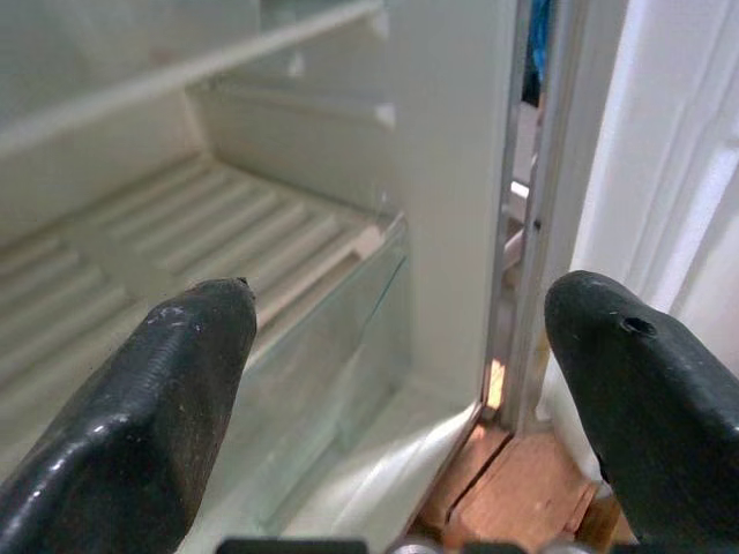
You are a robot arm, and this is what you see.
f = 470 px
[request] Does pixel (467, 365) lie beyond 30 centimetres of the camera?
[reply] yes
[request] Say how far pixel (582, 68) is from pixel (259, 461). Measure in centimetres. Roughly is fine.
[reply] ~35 centimetres
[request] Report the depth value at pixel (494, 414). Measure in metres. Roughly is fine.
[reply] ~0.52 metres
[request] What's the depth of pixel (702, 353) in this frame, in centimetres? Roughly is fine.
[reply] ~7 centimetres
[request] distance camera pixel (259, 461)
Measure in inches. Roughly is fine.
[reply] ~14 inches
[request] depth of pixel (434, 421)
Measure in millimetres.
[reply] ~501 millimetres
